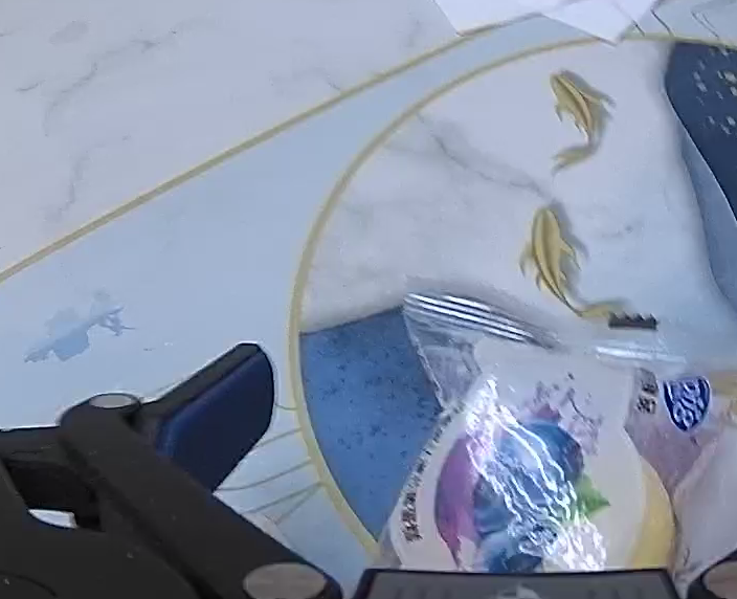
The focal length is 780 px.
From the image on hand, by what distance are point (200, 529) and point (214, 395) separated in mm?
45

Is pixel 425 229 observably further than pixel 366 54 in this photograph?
No

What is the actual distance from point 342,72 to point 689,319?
16.6cm

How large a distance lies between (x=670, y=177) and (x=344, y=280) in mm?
114

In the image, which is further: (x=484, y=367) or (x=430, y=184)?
(x=430, y=184)

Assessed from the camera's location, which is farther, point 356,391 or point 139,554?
point 356,391

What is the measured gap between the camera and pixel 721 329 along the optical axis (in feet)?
0.696

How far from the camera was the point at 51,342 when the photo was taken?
243mm

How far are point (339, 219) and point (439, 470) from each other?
0.398ft

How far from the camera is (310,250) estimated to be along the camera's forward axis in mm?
251

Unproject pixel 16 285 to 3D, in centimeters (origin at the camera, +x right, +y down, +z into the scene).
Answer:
(-12.6, -0.1, 25.9)

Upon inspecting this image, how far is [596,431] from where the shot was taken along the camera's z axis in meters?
0.151

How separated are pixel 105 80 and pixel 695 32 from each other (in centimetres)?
25.4

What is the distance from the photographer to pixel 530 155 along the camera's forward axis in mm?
262

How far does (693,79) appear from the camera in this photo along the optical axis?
0.275 meters

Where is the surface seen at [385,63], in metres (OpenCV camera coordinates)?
(0.006, -0.093, 0.301)

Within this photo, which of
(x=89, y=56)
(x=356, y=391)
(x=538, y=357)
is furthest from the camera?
(x=89, y=56)

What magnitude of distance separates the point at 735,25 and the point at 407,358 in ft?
0.675

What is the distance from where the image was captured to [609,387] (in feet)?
0.512

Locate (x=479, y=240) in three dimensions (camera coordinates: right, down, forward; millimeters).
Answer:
(35, -19, 245)

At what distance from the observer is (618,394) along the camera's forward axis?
6.12 inches

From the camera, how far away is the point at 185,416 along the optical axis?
0.114 metres

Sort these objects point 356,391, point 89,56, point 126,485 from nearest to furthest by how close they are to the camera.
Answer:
point 126,485, point 356,391, point 89,56
